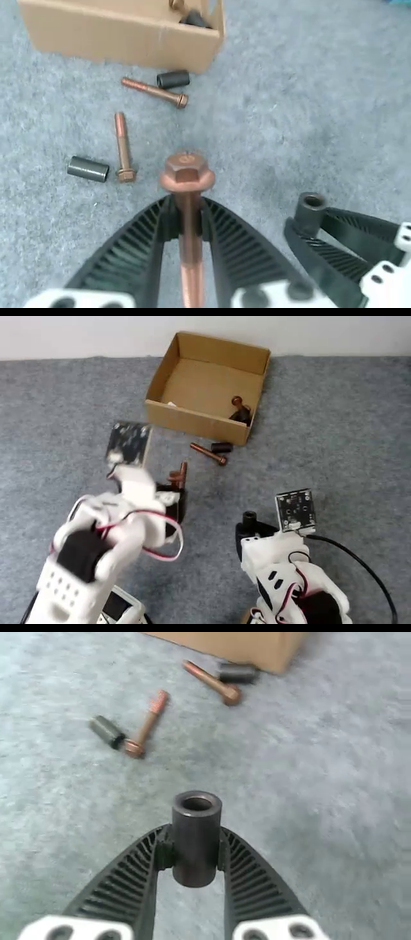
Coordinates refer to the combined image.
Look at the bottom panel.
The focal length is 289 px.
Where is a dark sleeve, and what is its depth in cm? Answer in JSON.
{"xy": [196, 830], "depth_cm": 10.6}
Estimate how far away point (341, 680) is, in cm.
26.7
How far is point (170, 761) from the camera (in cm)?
26.0
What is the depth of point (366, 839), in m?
0.211
